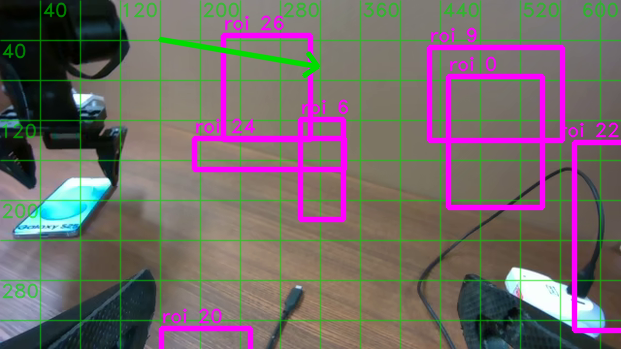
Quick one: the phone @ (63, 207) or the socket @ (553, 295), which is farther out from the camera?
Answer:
phone
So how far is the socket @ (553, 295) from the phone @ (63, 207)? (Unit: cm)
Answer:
58.1
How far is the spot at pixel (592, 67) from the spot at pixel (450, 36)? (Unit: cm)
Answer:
20.1
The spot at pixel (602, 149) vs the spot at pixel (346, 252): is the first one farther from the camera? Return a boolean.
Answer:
True
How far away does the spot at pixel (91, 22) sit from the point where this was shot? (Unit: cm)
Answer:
34.4
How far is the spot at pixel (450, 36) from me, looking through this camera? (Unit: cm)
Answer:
50.2
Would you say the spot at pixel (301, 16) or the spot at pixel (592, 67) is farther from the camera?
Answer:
spot at pixel (301, 16)
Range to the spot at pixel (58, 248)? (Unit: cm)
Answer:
35.6
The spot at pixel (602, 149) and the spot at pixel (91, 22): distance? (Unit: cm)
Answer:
72.1
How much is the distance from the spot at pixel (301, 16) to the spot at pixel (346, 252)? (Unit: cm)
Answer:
42.9
